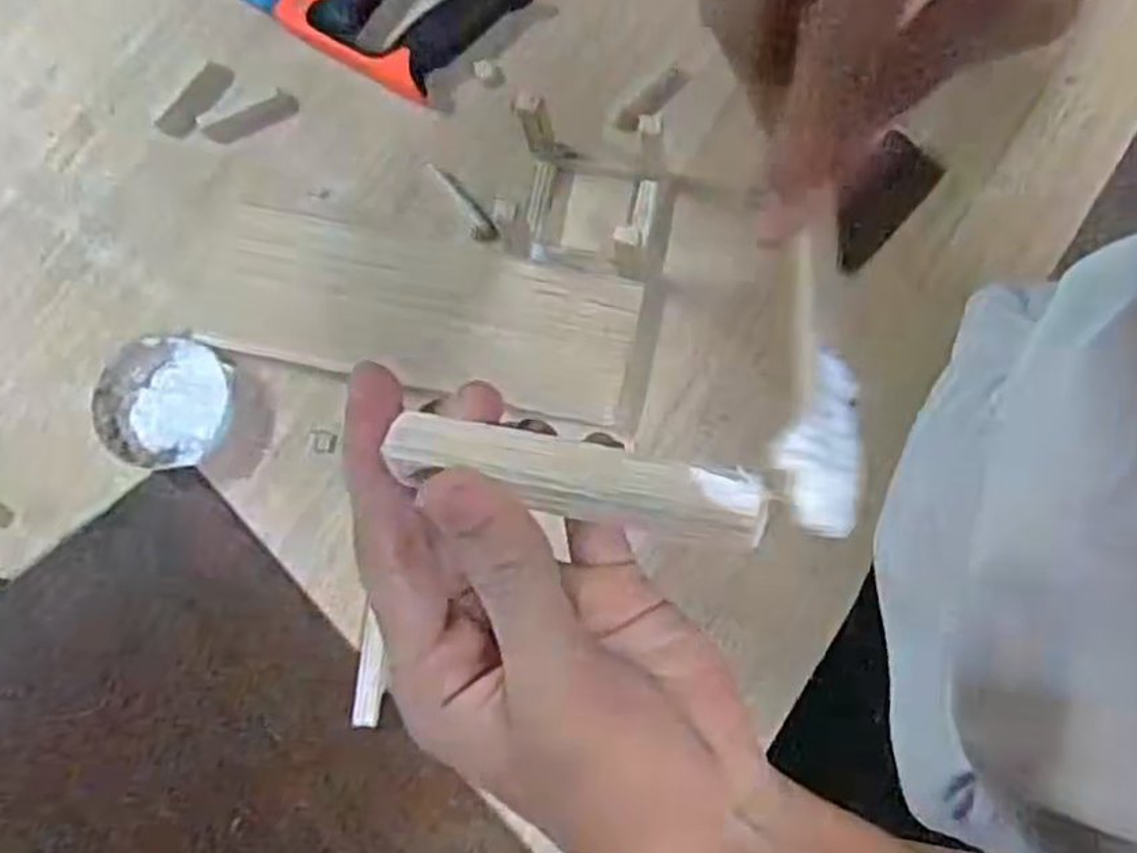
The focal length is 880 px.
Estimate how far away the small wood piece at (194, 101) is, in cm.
62.1
